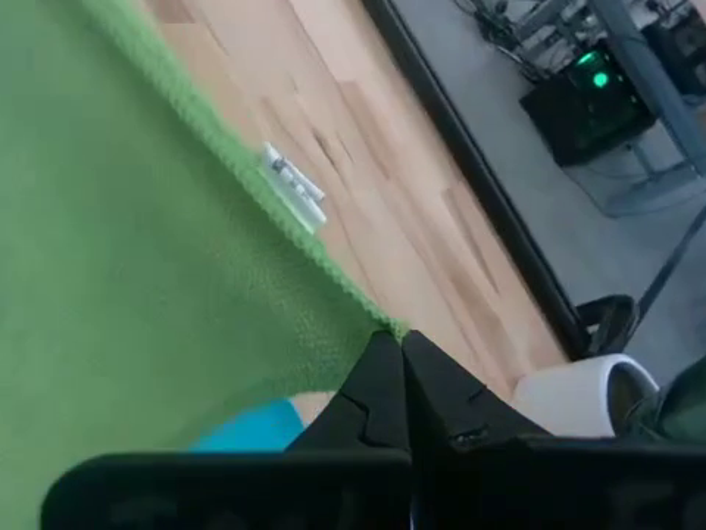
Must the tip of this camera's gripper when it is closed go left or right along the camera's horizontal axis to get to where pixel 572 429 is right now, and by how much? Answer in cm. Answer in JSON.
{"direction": "right", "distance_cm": 13.8}

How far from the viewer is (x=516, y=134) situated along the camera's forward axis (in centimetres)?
236.1

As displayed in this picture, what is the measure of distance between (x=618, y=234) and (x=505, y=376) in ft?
8.443

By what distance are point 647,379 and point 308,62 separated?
1.146 feet

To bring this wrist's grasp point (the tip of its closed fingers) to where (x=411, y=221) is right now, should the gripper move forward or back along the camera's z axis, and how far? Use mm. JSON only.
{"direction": "forward", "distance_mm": 269}

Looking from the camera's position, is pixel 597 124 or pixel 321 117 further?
pixel 597 124

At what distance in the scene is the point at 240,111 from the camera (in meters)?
0.317

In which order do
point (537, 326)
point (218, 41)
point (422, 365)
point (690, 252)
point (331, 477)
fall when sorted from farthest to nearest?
point (690, 252) → point (537, 326) → point (218, 41) → point (422, 365) → point (331, 477)

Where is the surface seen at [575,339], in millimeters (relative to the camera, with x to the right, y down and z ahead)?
(199, 67, 431)

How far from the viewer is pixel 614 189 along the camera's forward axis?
2.737 m

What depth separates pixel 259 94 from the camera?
33.2cm

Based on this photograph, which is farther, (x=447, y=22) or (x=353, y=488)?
(x=447, y=22)

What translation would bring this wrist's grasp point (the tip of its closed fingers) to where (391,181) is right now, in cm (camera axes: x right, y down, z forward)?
(2.3, -8.5, 27.4)

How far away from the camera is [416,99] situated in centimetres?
45.2

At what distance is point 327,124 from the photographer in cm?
36.3

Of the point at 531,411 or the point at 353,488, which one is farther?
the point at 531,411

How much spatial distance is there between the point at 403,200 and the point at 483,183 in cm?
10.3

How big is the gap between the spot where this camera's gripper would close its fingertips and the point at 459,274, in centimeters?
29.1

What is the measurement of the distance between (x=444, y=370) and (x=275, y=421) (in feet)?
0.593

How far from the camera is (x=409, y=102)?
0.443 metres

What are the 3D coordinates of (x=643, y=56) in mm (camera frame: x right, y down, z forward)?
(1441, -1033, 2388)

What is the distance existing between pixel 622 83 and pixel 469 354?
2.467 metres

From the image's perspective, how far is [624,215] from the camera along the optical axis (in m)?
2.723

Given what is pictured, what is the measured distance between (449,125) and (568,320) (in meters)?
0.207

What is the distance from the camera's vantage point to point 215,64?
319 millimetres

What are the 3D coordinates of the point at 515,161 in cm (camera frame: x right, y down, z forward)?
(75.8, -48.5, 224.8)

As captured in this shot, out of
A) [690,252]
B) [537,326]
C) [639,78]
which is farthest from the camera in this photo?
[690,252]
